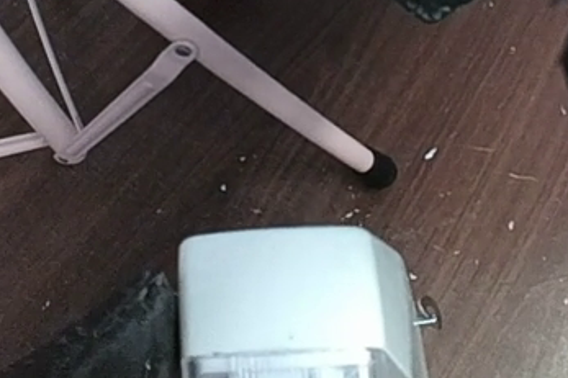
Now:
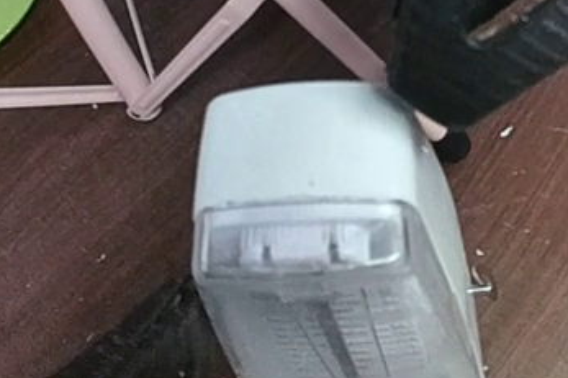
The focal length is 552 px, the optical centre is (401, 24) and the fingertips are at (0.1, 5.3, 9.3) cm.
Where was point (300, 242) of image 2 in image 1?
out of view
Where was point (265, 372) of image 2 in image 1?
out of view
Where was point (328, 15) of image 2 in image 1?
[254, 70]
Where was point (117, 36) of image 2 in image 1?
[36, 88]
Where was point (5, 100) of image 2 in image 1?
out of view
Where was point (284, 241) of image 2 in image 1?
out of view
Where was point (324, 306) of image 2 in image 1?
out of view
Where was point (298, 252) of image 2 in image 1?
out of view
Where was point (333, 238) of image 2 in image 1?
out of view
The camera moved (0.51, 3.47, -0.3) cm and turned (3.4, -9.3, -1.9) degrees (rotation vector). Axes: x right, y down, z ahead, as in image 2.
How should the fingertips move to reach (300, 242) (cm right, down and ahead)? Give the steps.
Match in image 1: out of view, so can't triangulate
Depth by eye ≈ 8.1 cm
Right of the camera ≈ -1.6 cm
Down from the camera ≈ 3.4 cm
From the fingertips = (right, down, depth) - fingertips = (-1.6, 3.4, 8.1) - (0.1, 5.3, 9.3) = (-1.7, -1.9, -1.2) cm
Between the fingers? no
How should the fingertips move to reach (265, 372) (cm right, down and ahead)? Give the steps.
Match in image 1: out of view, so can't triangulate
Depth by eye ≈ 8.9 cm
Right of the camera ≈ -2.6 cm
Down from the camera ≈ 6.6 cm
From the fingertips = (right, down, depth) - fingertips = (-2.6, 6.6, 8.9) - (0.1, 5.3, 9.3) = (-2.7, 1.3, -0.4) cm
Between the fingers? maybe
